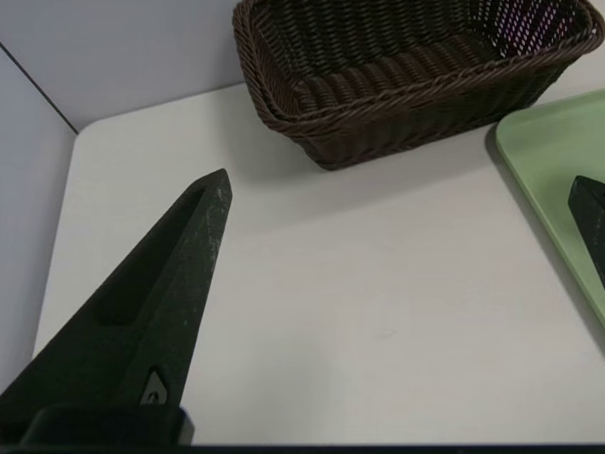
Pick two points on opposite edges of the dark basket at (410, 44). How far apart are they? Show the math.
Real span ≈ 29.7 cm
Edge pixels: (250, 93), (587, 0)
Apparent span = √((587 - 250)² + (93 - 0)²) = 350 px
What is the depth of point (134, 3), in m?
0.441
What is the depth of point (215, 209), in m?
0.111
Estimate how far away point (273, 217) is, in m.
0.418
